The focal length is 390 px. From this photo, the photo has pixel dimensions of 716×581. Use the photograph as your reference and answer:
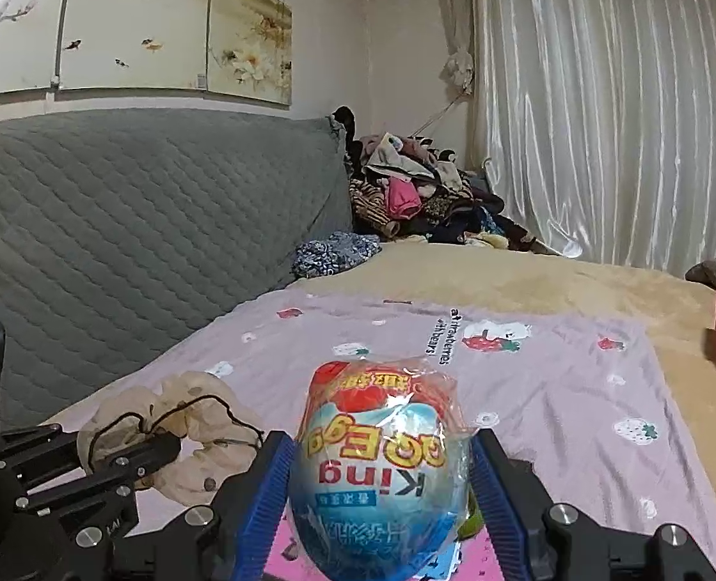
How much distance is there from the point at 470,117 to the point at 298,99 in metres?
1.24

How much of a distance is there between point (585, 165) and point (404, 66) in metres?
1.39

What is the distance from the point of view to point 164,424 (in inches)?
7.64

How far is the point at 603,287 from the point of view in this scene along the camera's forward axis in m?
1.08

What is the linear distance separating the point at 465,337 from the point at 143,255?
0.74m

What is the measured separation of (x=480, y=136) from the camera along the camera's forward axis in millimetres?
2340

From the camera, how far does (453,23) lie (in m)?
2.23

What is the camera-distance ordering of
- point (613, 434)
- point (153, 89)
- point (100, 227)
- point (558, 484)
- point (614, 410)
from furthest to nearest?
point (153, 89) → point (100, 227) → point (614, 410) → point (613, 434) → point (558, 484)

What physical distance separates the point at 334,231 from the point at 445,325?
0.92 m

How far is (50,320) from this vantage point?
0.58 metres

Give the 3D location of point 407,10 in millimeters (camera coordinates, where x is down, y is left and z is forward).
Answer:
(-2047, -313, 2300)

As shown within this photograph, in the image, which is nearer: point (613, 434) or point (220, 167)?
point (613, 434)

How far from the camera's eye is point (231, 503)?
7.3 cm

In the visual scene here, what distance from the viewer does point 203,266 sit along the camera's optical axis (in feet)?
3.26

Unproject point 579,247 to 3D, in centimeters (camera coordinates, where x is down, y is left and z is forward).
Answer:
(-29.2, -130.8, 207.5)

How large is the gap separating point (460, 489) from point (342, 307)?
879mm

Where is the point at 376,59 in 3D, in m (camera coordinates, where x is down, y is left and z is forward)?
(-1.678, -0.105, 2.488)

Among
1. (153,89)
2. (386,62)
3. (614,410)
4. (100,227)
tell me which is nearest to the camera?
(614,410)

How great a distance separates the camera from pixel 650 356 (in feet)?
2.09

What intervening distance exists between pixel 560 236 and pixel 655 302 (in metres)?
1.25

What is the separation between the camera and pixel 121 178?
2.491 feet

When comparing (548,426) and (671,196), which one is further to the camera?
(671,196)

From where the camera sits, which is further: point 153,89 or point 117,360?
point 153,89
